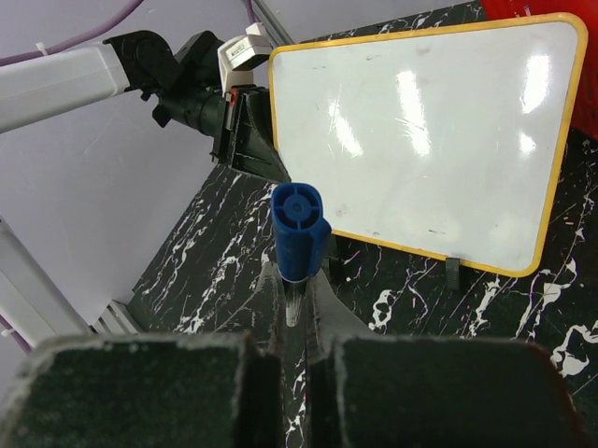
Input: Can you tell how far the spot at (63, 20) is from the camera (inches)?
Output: 24.8
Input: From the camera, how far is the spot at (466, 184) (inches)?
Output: 13.3
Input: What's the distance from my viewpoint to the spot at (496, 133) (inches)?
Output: 12.1
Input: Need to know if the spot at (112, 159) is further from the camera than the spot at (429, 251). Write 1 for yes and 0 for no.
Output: 1
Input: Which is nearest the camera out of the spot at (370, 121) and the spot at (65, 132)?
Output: spot at (370, 121)
